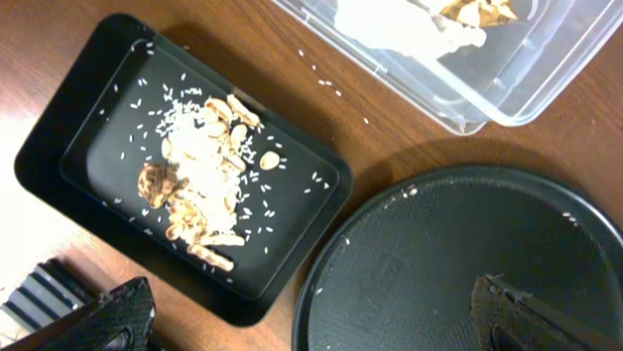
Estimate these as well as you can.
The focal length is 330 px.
Prompt: depth of point (23,177)
Response: about 11.9 inches

Prompt: Could you check if point (402,42) is closer to the camera than 20 inches? True or false?
Response: true

Prompt: How far does point (10,226) sit from point (532,336)?
Response: about 17.9 inches

Prompt: camera to point (532,336) distance pls
Response: about 2.7 inches

Prompt: Depth to point (10,226), please.
Response: about 13.5 inches

Prompt: What's the z-distance of point (452,335) from the camera?
Response: about 13.4 inches

